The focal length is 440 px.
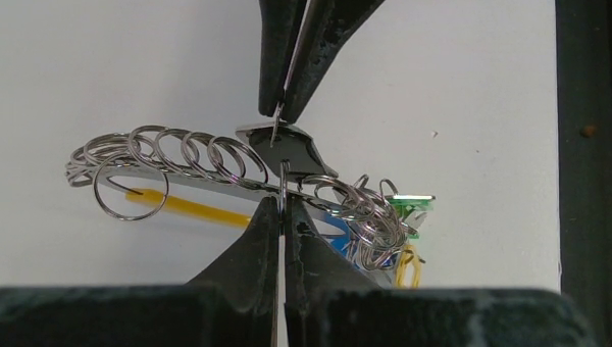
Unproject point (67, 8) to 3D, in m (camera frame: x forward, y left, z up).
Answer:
(0.418, 0.236, 0.163)

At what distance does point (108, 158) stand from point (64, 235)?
235 mm

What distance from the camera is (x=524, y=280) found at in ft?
0.793

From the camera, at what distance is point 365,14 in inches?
3.73

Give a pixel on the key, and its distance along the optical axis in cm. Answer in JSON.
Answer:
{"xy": [282, 148], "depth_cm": 13.8}

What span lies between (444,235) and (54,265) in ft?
0.913

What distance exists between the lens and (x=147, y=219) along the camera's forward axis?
31.6cm

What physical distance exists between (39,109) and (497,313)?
43.7cm

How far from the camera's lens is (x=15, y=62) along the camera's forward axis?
412 millimetres

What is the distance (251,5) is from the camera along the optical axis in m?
0.357

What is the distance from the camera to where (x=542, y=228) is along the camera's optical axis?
9.76 inches

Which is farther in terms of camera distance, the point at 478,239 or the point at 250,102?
the point at 250,102

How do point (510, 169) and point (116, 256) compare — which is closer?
point (510, 169)

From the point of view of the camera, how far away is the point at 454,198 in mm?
265

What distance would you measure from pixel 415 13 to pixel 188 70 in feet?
0.594

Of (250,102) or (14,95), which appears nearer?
(250,102)

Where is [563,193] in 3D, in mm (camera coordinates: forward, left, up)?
(261, -149, -11)

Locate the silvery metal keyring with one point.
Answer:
(160, 154)

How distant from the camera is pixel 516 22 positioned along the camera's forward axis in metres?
0.291
